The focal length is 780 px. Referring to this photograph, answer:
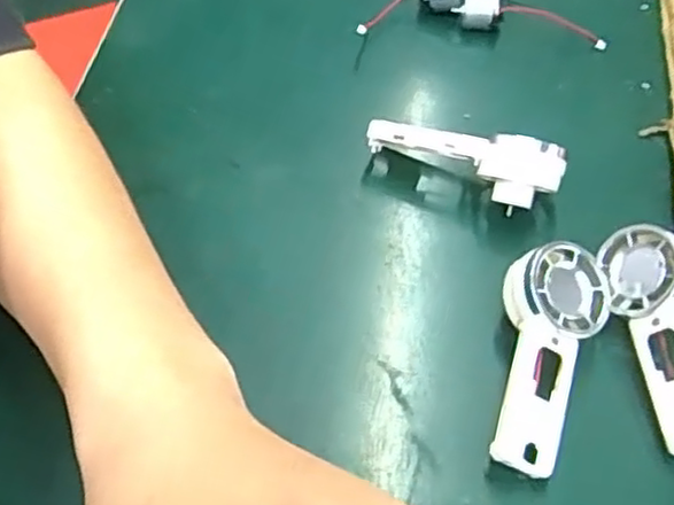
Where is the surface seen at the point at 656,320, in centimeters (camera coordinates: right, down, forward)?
(12.6, 2.7, 31.1)

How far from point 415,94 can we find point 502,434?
0.206m

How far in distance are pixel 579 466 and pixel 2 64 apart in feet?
0.909

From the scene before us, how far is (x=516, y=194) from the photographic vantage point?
0.353 m

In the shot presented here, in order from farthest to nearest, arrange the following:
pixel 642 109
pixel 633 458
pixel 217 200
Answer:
pixel 642 109, pixel 217 200, pixel 633 458

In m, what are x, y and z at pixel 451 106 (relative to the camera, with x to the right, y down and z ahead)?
(0.062, -0.079, 0.423)

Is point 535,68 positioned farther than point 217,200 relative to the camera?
Yes

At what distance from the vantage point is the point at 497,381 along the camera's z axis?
1.047 ft

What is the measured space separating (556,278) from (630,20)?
22.9 centimetres

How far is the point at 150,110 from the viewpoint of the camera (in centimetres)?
39.7

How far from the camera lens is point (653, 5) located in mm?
475

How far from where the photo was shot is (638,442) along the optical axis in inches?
11.95

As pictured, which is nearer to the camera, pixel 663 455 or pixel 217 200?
pixel 663 455

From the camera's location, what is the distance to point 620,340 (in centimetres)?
32.1

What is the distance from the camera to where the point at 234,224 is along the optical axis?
36.4 centimetres

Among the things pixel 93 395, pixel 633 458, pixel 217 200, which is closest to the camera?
pixel 93 395

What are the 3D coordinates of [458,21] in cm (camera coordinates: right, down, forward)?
(7.1, -13.5, 45.6)

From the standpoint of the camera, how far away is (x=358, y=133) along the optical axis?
399mm

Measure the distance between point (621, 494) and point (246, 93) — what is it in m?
0.263

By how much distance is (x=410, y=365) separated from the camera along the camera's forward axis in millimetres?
322

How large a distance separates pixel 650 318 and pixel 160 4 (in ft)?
1.069

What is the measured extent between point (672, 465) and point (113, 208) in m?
0.233

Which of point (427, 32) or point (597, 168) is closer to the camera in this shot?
point (597, 168)
